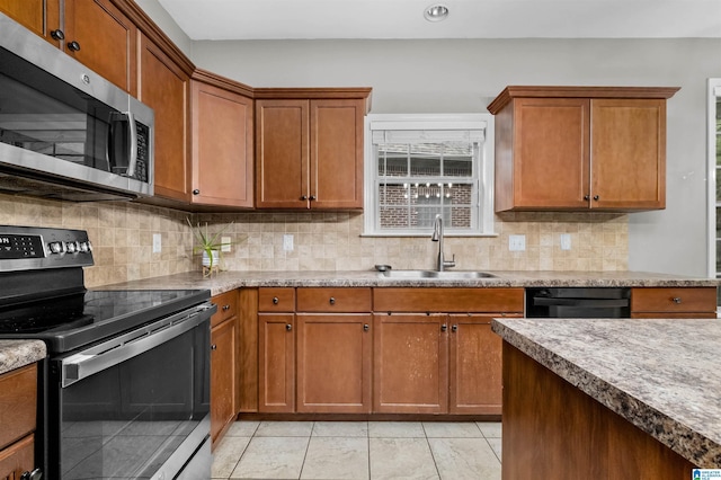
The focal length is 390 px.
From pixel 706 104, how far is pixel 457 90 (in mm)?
1935

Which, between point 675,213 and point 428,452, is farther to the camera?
point 675,213

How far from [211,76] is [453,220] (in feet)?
6.66

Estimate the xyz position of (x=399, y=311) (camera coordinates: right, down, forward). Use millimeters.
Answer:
(239, 441, 2375)

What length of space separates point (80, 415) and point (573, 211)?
3.08 metres

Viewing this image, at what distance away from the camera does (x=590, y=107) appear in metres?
2.61

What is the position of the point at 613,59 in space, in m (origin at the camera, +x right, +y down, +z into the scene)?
(2.02, -1.44, 3.08)

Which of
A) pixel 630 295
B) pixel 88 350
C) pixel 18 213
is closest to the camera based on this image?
pixel 88 350

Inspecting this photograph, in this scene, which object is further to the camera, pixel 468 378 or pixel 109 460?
pixel 468 378

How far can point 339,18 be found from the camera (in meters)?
2.81

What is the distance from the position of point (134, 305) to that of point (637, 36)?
3.89 metres

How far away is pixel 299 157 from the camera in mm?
2688

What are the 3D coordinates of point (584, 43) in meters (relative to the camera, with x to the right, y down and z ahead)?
(1.78, -1.57, 3.07)

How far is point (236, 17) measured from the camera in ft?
9.20

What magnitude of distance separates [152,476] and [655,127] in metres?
3.38

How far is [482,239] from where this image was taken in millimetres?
3025

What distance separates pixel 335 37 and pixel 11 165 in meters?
2.51

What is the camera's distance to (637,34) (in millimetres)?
3020

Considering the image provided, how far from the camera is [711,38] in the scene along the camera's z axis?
3047mm

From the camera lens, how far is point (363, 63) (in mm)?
3078

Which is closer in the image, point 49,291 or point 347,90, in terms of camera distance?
point 49,291

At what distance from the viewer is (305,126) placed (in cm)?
268

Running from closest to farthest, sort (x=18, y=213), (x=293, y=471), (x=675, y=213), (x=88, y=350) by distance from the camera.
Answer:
(x=88, y=350) < (x=18, y=213) < (x=293, y=471) < (x=675, y=213)
